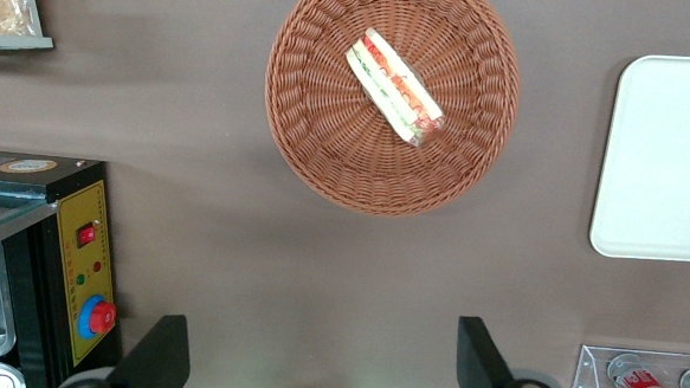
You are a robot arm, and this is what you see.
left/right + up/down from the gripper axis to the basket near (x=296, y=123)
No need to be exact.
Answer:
left by 0.07 m; up by 0.05 m
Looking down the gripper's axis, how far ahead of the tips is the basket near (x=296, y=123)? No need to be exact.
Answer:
about 0.43 m
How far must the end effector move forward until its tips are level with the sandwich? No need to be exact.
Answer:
about 0.35 m
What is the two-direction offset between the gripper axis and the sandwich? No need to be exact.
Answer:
right by 0.05 m; up by 0.09 m
